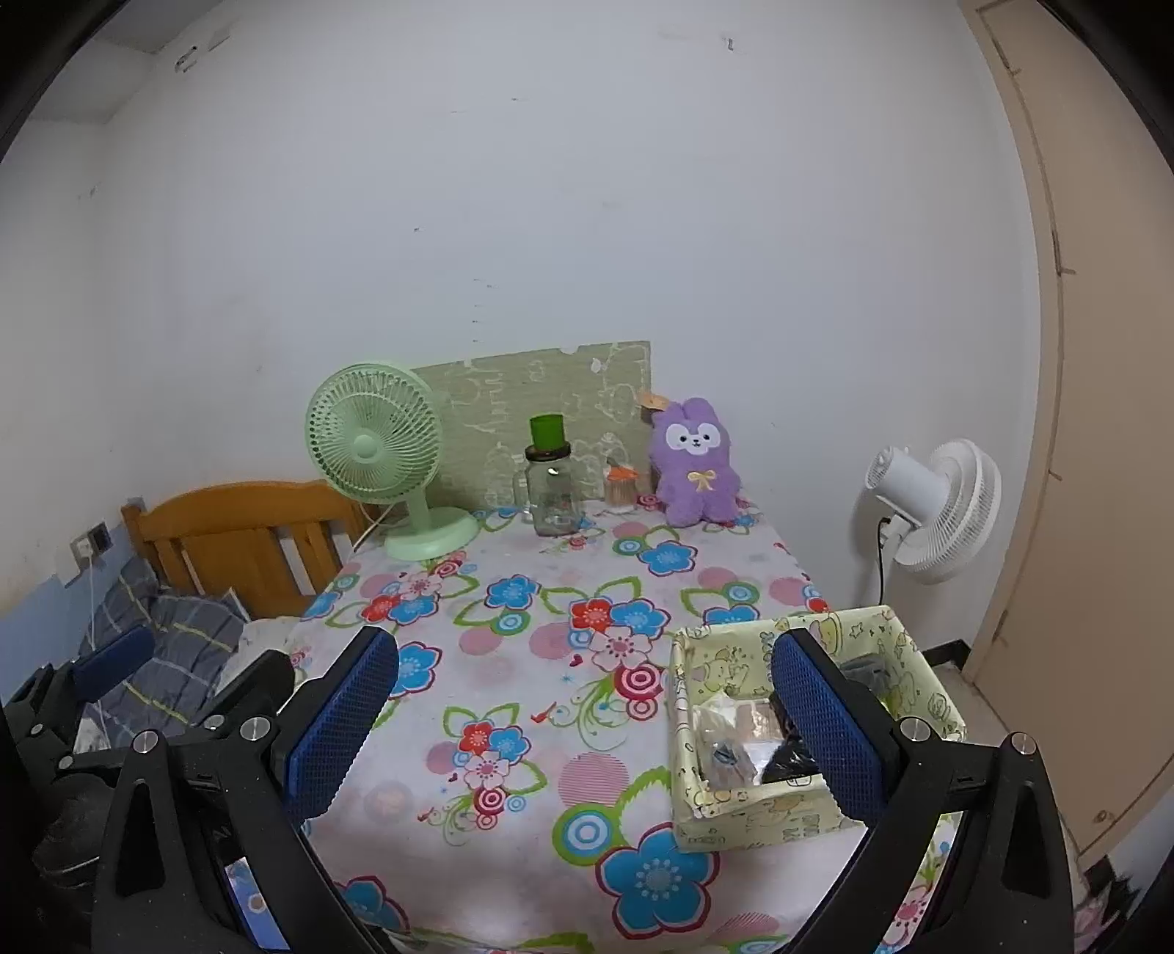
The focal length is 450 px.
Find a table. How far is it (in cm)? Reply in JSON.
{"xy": [514, 867], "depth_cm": 24.4}
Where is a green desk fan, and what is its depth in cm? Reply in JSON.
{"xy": [378, 470], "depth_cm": 58.7}
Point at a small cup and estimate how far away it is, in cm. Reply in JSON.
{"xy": [621, 490], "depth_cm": 75.3}
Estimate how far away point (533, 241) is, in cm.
66.5
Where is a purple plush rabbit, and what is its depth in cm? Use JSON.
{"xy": [695, 464], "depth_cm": 69.0}
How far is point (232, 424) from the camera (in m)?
0.774
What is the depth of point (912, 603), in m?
0.961
